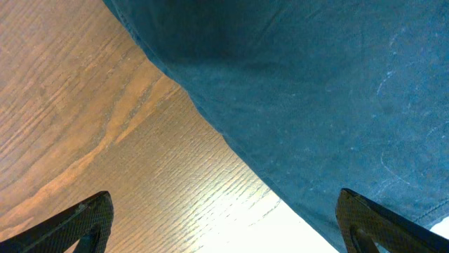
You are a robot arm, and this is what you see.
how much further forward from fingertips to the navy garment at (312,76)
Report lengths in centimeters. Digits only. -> 15.0
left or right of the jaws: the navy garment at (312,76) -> right
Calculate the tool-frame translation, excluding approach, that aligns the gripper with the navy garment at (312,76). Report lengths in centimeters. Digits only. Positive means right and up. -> [8.7, 2.2]
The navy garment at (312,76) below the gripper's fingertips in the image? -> no
